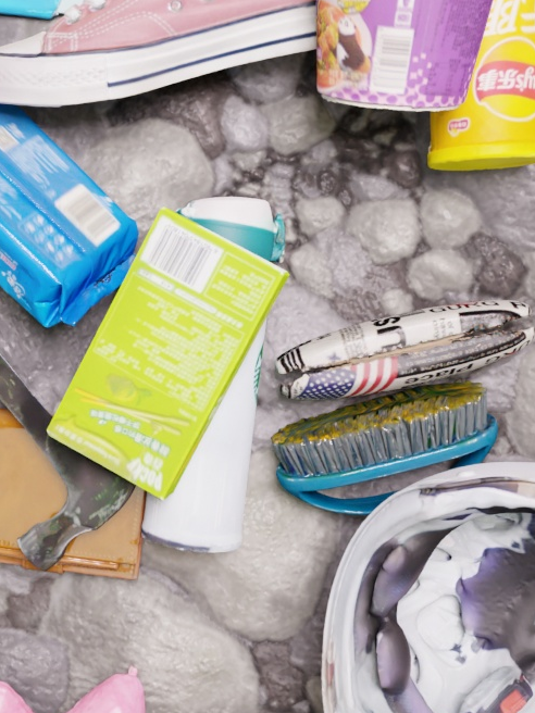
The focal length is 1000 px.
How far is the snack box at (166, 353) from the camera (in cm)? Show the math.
Opposite edges: (225, 239), (107, 470)
Physical span across the line of sight ~ 15.7 cm
Span in pixels = sqrt((225 - 107)**2 + (470 - 239)**2) = 259 px
Depth = focal length * physical span / span in pixels = 1000 * 15.7 / 259 = 60.6 cm
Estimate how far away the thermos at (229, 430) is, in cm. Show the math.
Opposite edges: (236, 196), (194, 551)
Physical span across the line of sight ~ 23.2 cm
Span in pixels = sqrt((236 - 194)**2 + (551 - 196)**2) = 357 px
Depth = focal length * physical span / span in pixels = 1000 * 23.2 / 357 = 65.0 cm
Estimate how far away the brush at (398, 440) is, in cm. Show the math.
Opposite edges: (280, 483), (495, 419)
Physical span across the line of sight ~ 14.5 cm
Span in pixels = sqrt((495 - 280)**2 + (483 - 419)**2) = 224 px
Depth = focal length * physical span / span in pixels = 1000 * 14.5 / 224 = 64.7 cm
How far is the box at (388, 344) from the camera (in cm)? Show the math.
Opposite edges: (276, 373), (528, 319)
Physical span across the line of sight ~ 16.4 cm
Span in pixels = sqrt((528 - 276)**2 + (373 - 319)**2) = 258 px
Depth = focal length * physical span / span in pixels = 1000 * 16.4 / 258 = 63.6 cm
